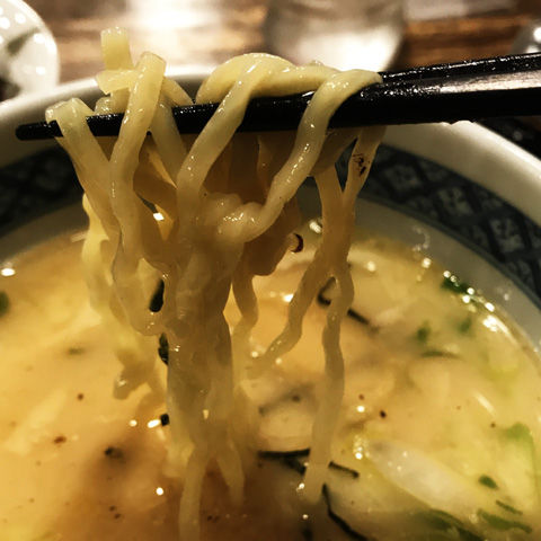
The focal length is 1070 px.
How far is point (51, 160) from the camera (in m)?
0.303
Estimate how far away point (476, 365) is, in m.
0.290
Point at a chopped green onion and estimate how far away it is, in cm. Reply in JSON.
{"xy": [503, 522], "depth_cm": 25.8}
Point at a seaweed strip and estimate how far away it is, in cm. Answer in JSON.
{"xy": [349, 310], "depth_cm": 30.7}
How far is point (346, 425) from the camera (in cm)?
27.6
